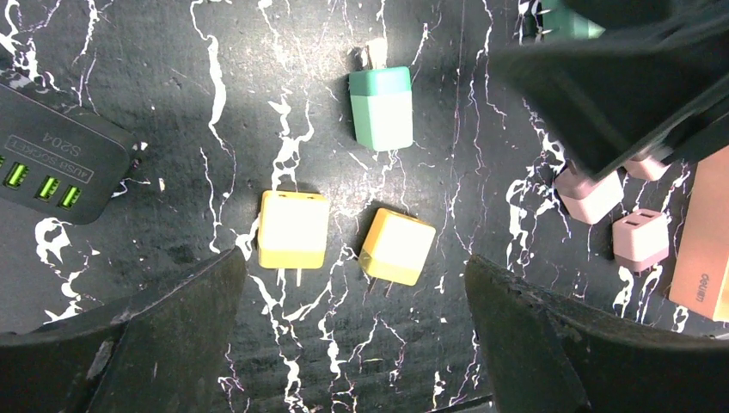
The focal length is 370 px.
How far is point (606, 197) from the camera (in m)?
0.302
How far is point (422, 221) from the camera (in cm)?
27.9
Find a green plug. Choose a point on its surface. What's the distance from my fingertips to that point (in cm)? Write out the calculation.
Where the fingertips would meet: at (351, 254), depth ≈ 14.9 cm
Green plug: at (381, 107), depth ≈ 20.8 cm
Forward = object depth - fingertip depth = 20.8 - 14.9 = 5.9 cm
Right of the fingertips ≈ 1.5 cm
Down from the fingertips ≈ -7.5 cm
Distance = √(forward² + right² + down²) = √(5.9² + 1.5² + (-7.5)²) = 9.7 cm
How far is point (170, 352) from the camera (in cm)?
9.1
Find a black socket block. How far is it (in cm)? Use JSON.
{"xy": [52, 173], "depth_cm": 17.5}
